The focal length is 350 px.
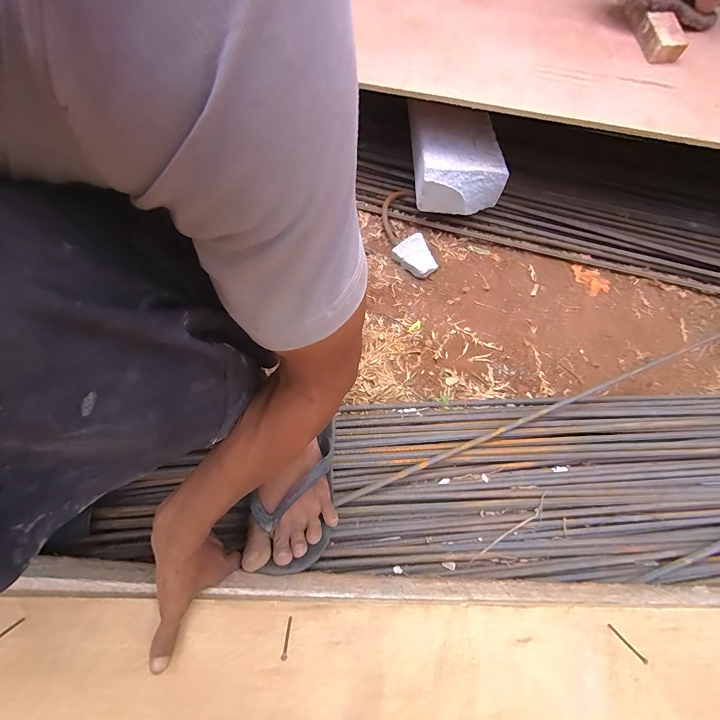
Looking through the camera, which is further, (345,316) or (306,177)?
(345,316)

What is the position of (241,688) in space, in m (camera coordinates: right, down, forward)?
(-0.118, 0.326, 0.348)

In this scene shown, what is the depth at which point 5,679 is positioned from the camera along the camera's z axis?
0.337m

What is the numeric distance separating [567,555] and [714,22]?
1177 mm

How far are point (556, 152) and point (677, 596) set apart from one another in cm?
100.0

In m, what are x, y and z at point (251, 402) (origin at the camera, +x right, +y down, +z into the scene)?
(-0.092, 0.036, 0.295)

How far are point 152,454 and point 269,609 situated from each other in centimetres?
24.3

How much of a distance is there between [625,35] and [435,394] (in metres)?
0.920

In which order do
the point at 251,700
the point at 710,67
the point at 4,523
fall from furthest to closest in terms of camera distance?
the point at 710,67 > the point at 251,700 > the point at 4,523

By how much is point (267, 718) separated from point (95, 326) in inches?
16.38

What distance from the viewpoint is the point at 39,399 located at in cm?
14.2

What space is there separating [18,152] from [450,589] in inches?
19.49

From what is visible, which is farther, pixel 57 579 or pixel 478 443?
pixel 478 443

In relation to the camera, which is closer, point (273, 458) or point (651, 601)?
point (273, 458)

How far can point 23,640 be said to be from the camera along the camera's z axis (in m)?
0.340

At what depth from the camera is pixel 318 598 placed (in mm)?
370

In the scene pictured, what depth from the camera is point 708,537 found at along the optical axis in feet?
1.715

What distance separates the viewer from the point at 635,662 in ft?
1.217

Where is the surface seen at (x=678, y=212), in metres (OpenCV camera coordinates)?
(0.822, -0.379, 0.904)

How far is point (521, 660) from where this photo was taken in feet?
1.206

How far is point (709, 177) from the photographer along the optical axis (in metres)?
0.889

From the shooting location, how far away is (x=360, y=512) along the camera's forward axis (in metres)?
0.500

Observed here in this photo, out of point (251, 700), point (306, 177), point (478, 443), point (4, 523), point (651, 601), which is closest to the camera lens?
point (306, 177)
